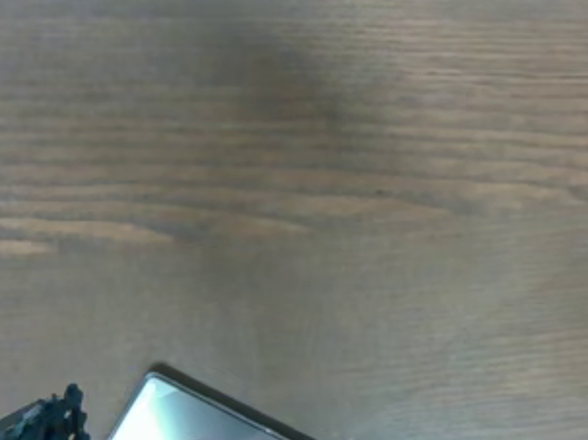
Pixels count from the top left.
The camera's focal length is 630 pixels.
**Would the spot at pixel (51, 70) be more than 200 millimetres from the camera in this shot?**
Yes

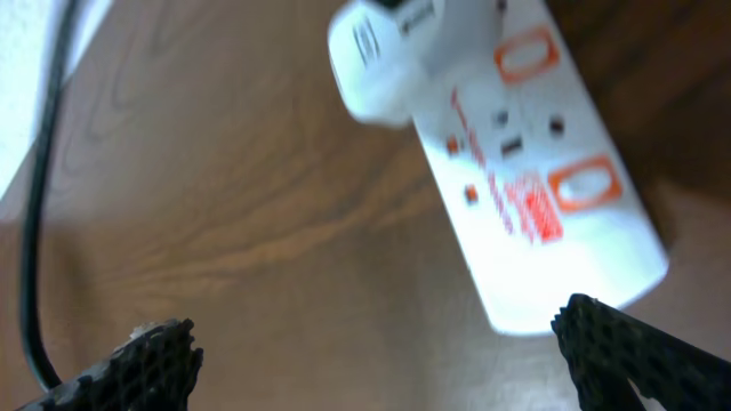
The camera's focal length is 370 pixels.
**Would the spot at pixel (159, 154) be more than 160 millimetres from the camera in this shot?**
Yes

